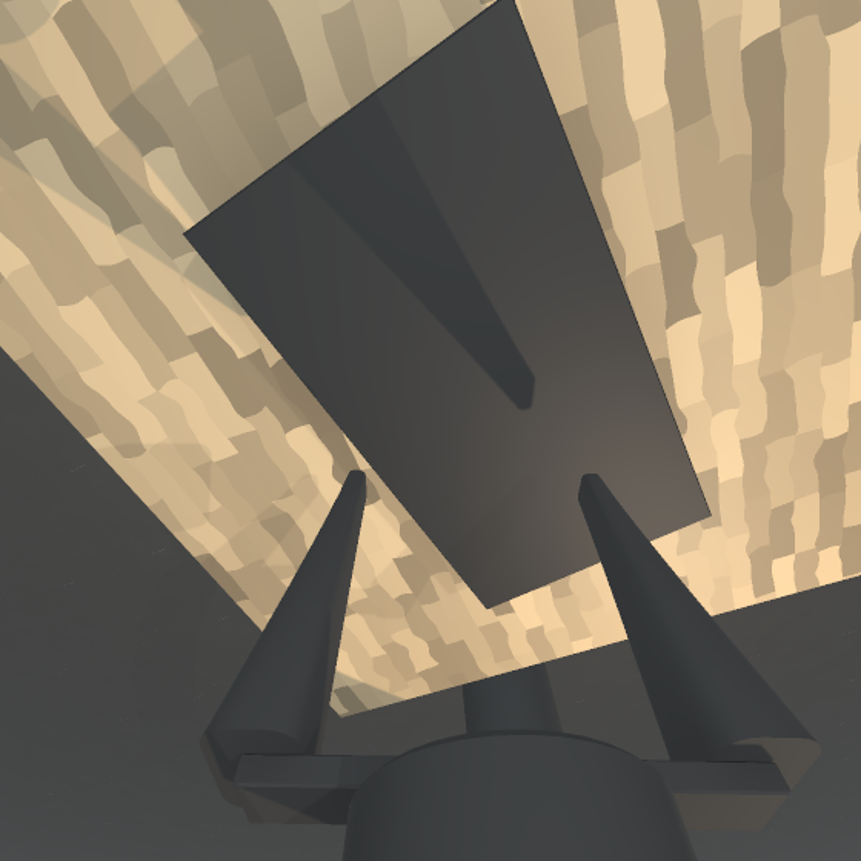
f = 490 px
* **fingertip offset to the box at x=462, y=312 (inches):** left 0.2, up 2.4 and forward 1.1
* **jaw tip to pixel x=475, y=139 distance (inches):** 4.8
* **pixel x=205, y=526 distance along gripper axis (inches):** 2.3
